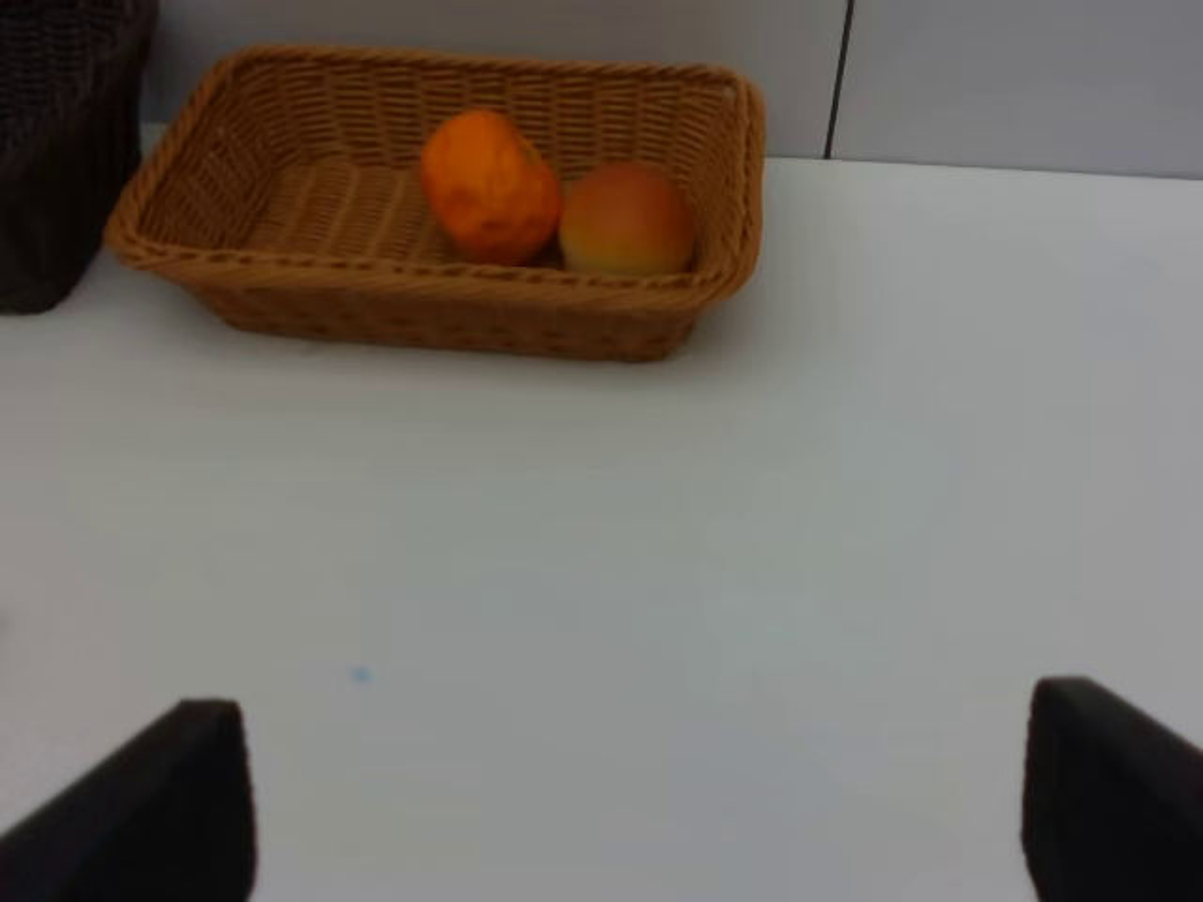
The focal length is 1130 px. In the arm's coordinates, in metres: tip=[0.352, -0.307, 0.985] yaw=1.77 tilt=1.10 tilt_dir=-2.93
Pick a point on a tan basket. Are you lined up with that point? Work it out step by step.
Tan basket: pixel (433, 311)
Going straight down, the gripper lands: below the picture
Offset right in the picture: about -0.079 m
Offset up in the picture: about 0.307 m
Picture right, in the arm's axes = (cos(yaw), sin(yaw)) = (cos(1.77), sin(1.77)) = (-0.198, 0.980)
Picture up, in the arm's axes = (-sin(yaw), cos(yaw)) = (-0.980, -0.198)
Move = offset right * picture right + offset up * picture up = -0.079 * (-0.198, 0.980) + 0.307 * (-0.980, -0.198) = (-0.285, -0.138) m
New position = tip + move = (0.352, -0.307) + (-0.285, -0.138) = (0.067, -0.445) m
Length of the move = sqrt((-0.285)^2 + (-0.138)^2) = 0.317 m
Lined up (within 0.02 m)? 0.317 >= 0.02, so no
